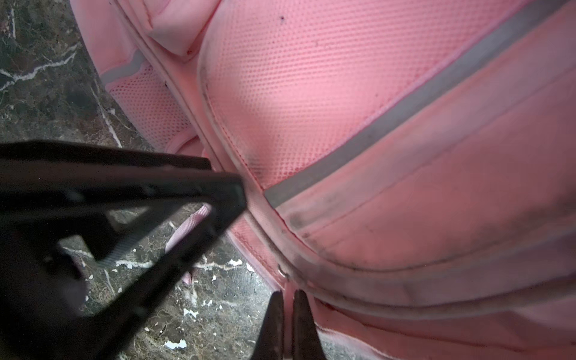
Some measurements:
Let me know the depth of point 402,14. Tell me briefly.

Estimated at 2.8 inches.

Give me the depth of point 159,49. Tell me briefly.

About 4.8 inches.

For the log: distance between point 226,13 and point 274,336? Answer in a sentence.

They're about 4.9 inches apart.

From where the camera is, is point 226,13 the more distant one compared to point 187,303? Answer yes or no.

no

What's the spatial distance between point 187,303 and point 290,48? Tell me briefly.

Around 9.2 inches, point to point.

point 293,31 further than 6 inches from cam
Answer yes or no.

no

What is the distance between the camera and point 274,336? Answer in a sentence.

I'd say 2.6 inches.

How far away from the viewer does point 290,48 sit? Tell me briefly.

3.3 inches.

